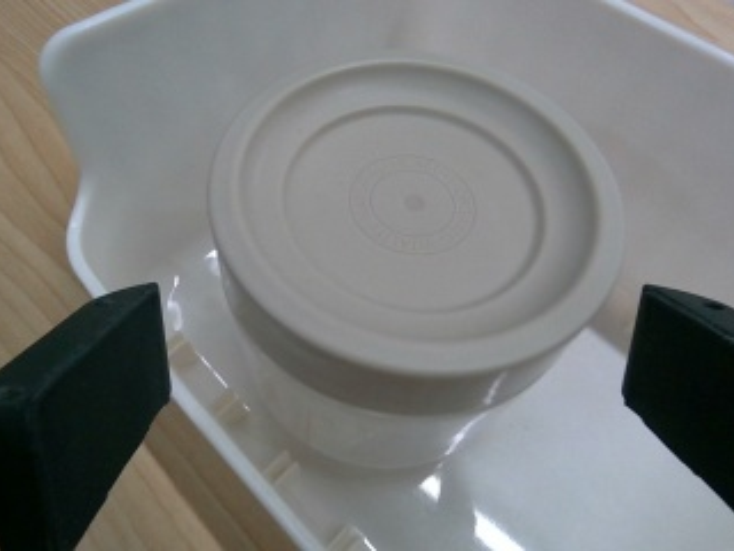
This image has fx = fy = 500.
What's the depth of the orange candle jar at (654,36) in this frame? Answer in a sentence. I can't tell, because I don't see any orange candle jar.
